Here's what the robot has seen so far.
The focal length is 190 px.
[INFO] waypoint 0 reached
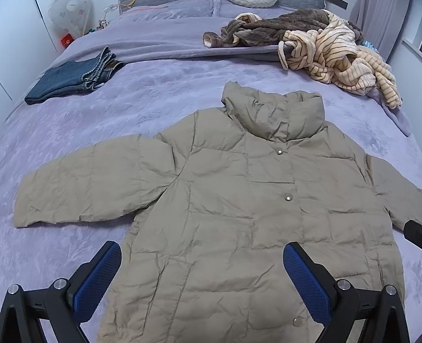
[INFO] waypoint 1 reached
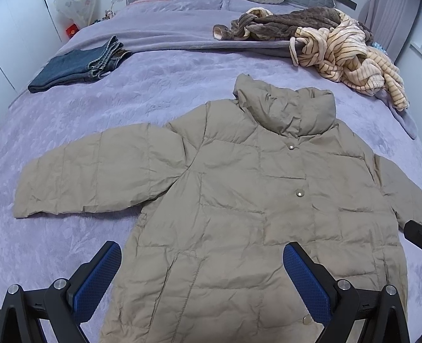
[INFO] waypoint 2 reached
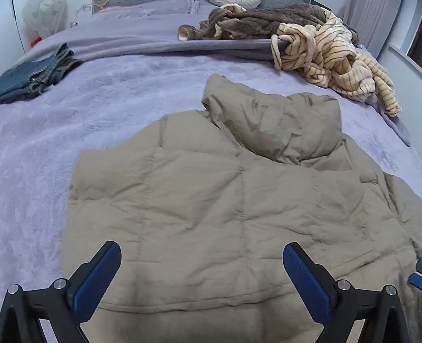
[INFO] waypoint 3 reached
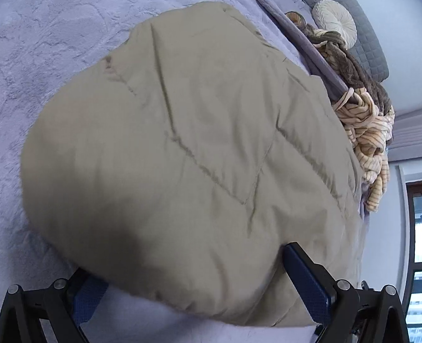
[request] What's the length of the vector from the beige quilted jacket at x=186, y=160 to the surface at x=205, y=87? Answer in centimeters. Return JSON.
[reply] {"answer_cm": 5.0}
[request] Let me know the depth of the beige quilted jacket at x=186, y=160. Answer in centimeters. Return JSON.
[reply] {"answer_cm": 9.5}
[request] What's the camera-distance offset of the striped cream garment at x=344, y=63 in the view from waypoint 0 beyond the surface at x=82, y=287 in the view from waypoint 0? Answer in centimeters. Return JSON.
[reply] {"answer_cm": 43.0}
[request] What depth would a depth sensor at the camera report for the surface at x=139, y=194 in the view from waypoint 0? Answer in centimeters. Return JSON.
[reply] {"answer_cm": 31.0}
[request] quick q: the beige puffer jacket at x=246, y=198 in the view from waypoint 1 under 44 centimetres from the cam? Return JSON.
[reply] {"answer": true}
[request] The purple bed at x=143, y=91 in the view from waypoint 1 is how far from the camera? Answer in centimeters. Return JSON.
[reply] {"answer_cm": 44.7}
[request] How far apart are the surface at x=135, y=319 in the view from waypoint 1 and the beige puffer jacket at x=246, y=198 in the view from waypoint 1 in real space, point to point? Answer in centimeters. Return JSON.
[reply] {"answer_cm": 25.0}
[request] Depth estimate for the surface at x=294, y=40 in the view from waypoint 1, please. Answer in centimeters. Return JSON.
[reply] {"answer_cm": 47.3}
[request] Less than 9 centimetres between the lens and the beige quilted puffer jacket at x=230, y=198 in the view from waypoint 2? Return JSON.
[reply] {"answer": false}
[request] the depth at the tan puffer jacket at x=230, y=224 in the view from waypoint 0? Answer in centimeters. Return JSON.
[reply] {"answer_cm": 29.3}
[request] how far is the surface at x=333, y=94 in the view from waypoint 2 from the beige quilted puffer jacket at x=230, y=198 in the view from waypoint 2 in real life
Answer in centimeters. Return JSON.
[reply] {"answer_cm": 52.9}
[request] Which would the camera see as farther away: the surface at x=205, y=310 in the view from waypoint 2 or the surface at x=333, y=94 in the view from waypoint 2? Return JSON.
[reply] {"answer": "surface at x=333, y=94 in the view from waypoint 2"}
